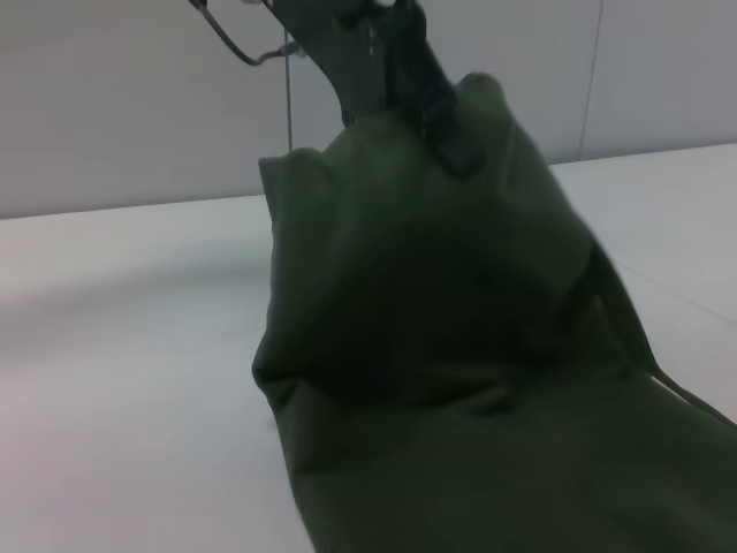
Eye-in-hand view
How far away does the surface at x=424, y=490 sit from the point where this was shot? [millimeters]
338 mm

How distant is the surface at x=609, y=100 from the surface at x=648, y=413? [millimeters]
636 mm

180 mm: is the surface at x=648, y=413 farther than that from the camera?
yes

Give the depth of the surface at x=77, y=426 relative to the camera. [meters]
0.40 m

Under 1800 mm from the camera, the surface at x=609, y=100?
yes

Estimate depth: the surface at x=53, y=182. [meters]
0.71 m

